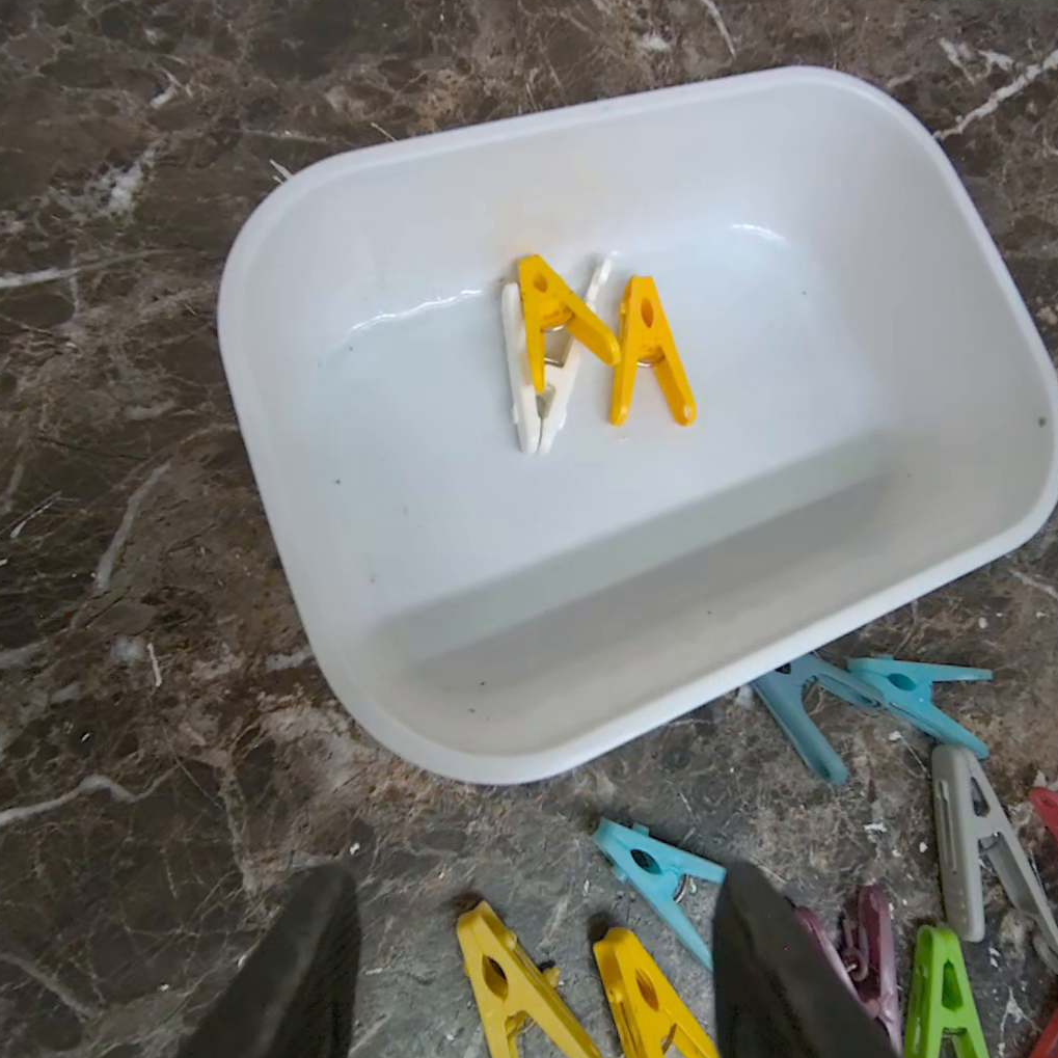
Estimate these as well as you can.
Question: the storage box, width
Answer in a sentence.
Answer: The width of the storage box is 16.2 cm.

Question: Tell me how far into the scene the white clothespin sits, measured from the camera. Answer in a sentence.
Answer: From where the picture was taken, the white clothespin is about 24.2 cm away.

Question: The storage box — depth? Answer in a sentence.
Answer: The photo places the storage box at a depth of 24.1 cm.

